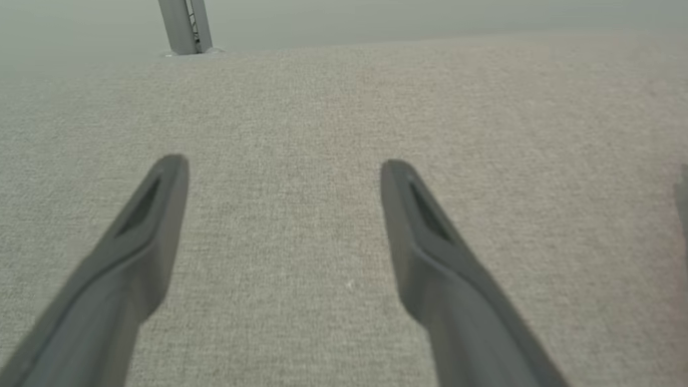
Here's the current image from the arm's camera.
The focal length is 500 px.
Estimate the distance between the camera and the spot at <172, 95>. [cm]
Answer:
34 cm.
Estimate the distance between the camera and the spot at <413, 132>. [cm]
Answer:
29 cm.
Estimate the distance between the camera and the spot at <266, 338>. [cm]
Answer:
19 cm.
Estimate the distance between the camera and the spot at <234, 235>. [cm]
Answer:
23 cm.
